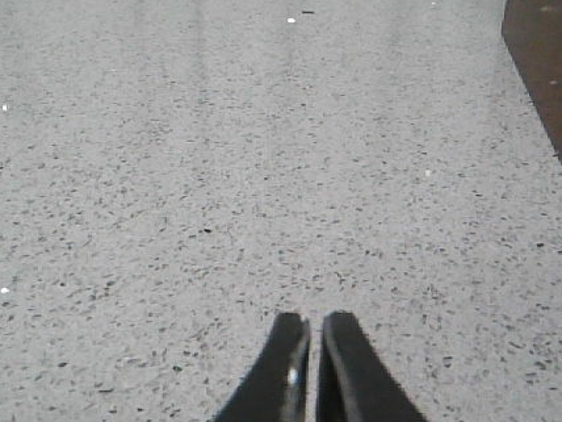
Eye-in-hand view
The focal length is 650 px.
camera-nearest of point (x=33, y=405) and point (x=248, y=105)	point (x=33, y=405)
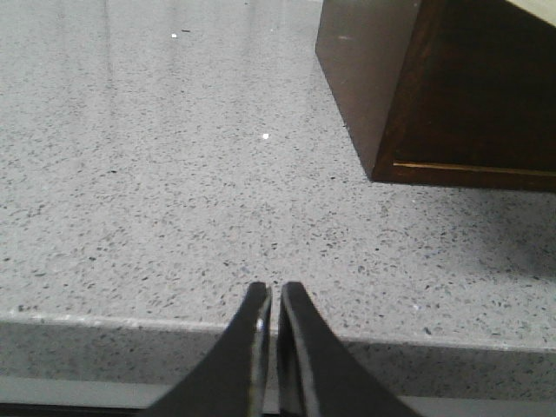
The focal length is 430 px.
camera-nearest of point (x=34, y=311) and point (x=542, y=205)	point (x=34, y=311)
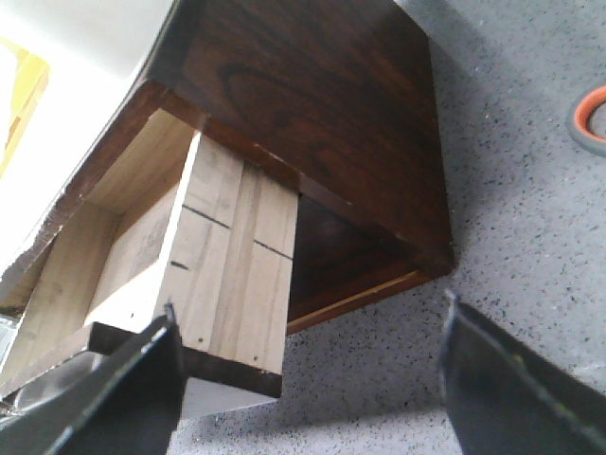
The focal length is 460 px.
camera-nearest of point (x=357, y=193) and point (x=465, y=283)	point (x=357, y=193)
